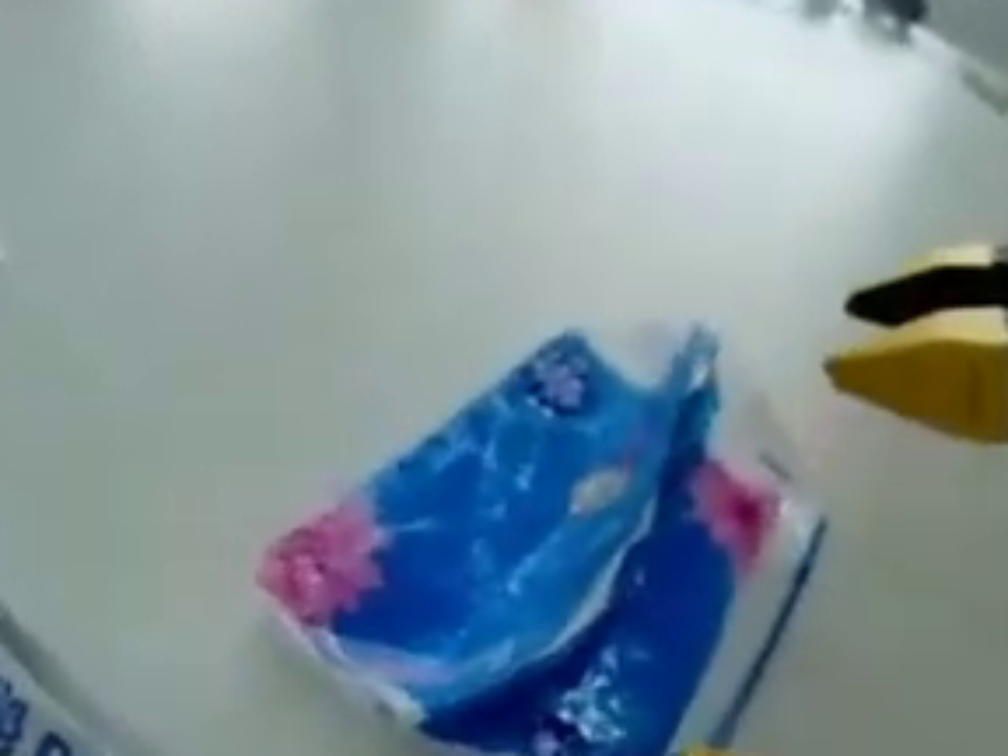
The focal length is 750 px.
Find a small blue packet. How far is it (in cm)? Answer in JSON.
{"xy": [561, 586], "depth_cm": 16.0}
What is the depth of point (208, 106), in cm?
31.8
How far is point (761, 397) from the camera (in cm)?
26.1
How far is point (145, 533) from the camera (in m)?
0.175
